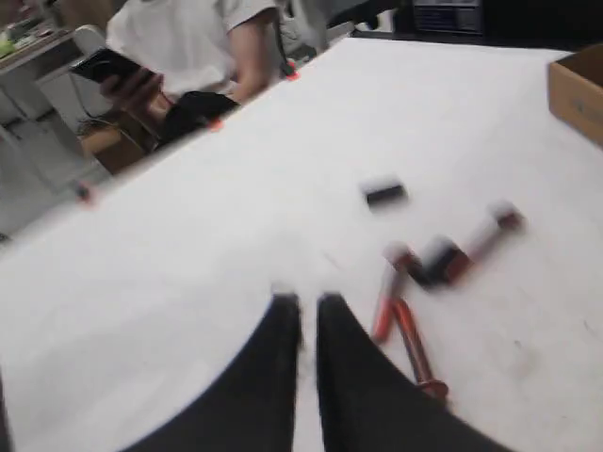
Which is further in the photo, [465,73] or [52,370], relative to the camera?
[465,73]

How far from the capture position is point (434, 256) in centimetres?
31.9

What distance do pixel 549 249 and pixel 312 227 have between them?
7.07 inches

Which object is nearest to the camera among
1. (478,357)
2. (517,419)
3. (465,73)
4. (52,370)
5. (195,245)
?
(517,419)

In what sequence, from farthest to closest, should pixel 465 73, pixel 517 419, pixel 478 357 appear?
pixel 465 73 > pixel 478 357 > pixel 517 419

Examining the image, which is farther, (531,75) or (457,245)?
(531,75)

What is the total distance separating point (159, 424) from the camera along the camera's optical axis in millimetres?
298

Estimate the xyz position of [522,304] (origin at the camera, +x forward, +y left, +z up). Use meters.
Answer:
(0.270, -0.125, -0.058)

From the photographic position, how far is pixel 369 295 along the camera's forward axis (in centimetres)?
31.5

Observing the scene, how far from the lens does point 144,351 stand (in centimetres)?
35.2

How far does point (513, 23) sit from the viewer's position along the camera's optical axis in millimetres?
611

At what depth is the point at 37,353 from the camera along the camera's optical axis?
1.305ft

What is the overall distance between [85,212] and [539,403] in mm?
533

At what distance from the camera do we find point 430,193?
37.5 centimetres

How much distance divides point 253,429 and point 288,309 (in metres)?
0.042

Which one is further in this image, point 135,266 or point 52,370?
point 135,266

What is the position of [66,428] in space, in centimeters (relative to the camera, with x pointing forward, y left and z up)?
(32.3, 16.7, -15.6)

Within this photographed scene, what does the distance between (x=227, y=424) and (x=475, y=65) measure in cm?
52.3

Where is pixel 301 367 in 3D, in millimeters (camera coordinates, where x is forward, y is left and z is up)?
(290, 3, -102)

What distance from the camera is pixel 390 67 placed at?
585 mm

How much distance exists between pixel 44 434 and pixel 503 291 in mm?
327

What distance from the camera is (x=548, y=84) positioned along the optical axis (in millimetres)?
389

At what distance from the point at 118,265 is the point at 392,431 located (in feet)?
1.447
